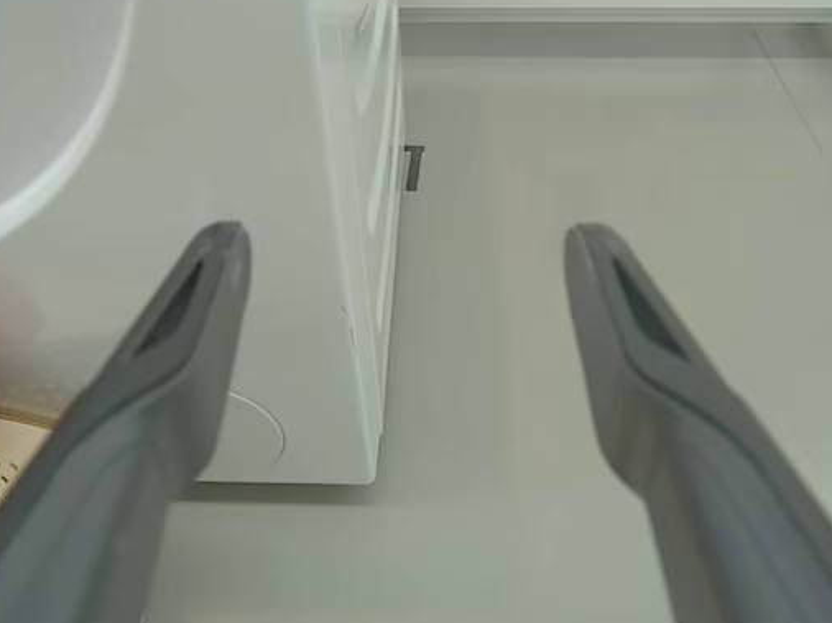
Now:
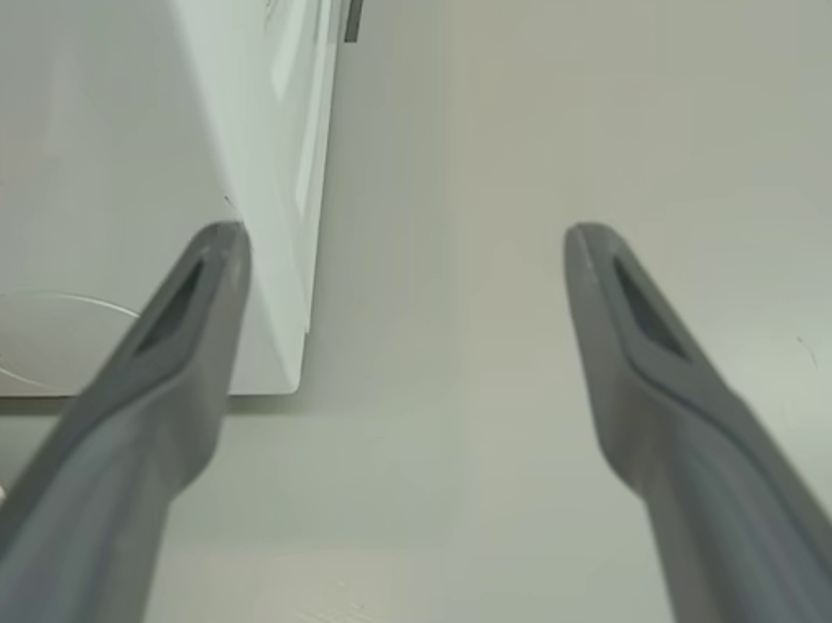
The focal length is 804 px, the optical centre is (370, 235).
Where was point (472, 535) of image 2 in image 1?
[527, 612]
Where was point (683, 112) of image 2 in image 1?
[702, 255]
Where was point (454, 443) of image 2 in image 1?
[510, 533]
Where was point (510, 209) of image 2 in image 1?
[554, 335]
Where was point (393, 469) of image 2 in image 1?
[457, 554]
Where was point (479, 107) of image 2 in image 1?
[524, 247]
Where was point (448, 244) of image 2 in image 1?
[500, 363]
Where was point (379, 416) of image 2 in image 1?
[443, 509]
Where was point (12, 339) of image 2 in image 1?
hidden
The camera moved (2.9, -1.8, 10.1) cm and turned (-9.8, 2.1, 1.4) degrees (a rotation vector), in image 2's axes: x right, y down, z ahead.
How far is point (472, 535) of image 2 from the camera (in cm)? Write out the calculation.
In image 1: (527, 612)
Lens distortion: small
With the camera's turn undone = (527, 612) rotated by (9.8, -2.1, -1.4) degrees = (495, 450)
Parallax in y = 450 - 535 = -85 px
Pixels from centre = 450 - 235 = 215 px
Depth = (focal length × move down - pixels from centre × move ahead) / parallax = (804 × (-1.8) - 215 × 10.1) / (-85) = (-1447.2 - 2171.5) / (-85) = -3618.7 / (-85) = 42.6 cm
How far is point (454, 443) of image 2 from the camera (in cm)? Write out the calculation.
In image 1: (510, 533)
Lens distortion: small
With the camera's turn undone = (510, 533) rotated by (9.8, -2.1, -1.4) degrees = (479, 380)
Parallax in y = 380 - 443 = -63 px
Pixels from centre = 380 - 235 = 145 px
Depth = (focal length × move down - pixels from centre × move ahead) / parallax = (804 × (-1.8) - 145 × 10.1) / (-63) = (-1447.2 - 1464.5) / (-63) = -2911.7 / (-63) = 46.2 cm
